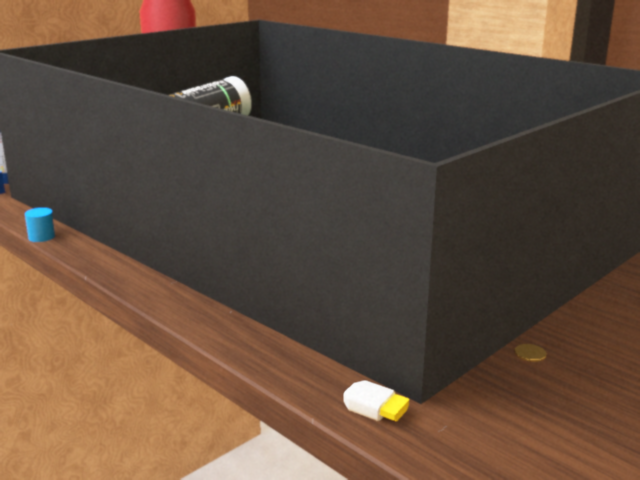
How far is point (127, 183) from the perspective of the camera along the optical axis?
71.5 cm

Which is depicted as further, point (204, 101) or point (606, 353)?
point (204, 101)

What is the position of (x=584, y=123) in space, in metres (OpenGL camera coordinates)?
(0.204, 0.090, -0.594)

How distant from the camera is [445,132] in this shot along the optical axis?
0.93m

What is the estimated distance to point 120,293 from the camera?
67.9 centimetres

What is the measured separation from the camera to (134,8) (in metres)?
1.23

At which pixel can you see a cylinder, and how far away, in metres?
(40, 224), 0.778 metres

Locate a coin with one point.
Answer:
(530, 352)

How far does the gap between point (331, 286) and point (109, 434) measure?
1.02 metres

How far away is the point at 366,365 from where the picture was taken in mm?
554

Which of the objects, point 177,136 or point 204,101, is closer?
point 177,136

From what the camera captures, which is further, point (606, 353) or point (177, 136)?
point (177, 136)

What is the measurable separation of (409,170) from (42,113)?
1.556 ft

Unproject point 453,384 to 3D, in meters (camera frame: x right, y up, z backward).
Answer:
(0.095, -0.103, -0.550)

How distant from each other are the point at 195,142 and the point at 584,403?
35.4cm

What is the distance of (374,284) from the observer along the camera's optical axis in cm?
52.6

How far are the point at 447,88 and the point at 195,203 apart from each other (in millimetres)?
397

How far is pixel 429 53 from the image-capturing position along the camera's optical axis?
0.92 meters

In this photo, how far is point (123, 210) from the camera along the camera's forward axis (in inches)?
28.89
